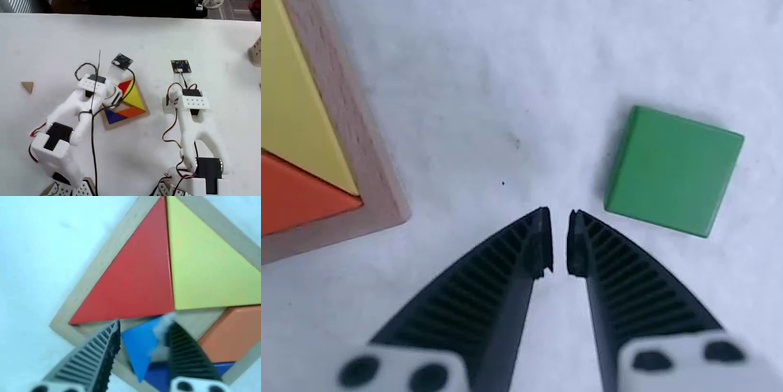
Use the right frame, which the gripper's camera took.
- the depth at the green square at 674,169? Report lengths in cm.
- 13.8 cm
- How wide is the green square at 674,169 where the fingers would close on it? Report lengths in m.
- 0.037 m
